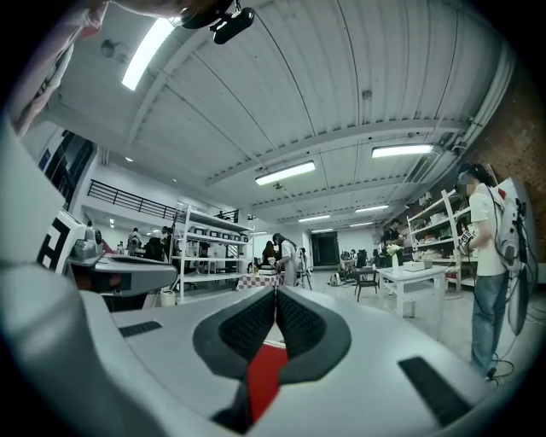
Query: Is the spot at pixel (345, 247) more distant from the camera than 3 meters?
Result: yep
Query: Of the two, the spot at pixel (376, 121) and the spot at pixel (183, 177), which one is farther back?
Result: spot at pixel (183, 177)
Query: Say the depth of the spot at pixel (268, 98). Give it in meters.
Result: 1.33
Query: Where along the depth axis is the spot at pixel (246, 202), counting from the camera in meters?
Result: 4.51
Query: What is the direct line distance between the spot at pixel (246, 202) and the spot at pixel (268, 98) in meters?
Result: 3.47
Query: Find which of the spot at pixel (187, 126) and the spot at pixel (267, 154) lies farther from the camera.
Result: spot at pixel (267, 154)
